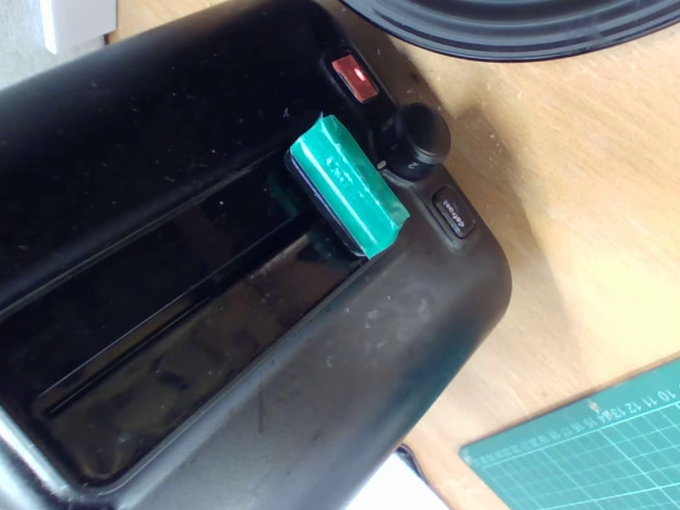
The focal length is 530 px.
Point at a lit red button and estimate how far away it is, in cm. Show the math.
Location: (355, 78)
Endpoints: (340, 57), (371, 99)
Apparent size = √((371 - 340)² + (99 - 57)²) = 52 px
Actual size ≈ 2.0 cm
Distance from the camera = focal length × actual size / apparent size = 530 × 2.0 / 52 = 20.4 cm
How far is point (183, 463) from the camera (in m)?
0.152
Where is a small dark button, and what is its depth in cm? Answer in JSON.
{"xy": [452, 212], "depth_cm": 22.2}
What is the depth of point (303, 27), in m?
0.212
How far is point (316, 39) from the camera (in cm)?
21.2
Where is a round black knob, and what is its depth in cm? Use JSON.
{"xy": [414, 139], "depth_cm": 19.9}
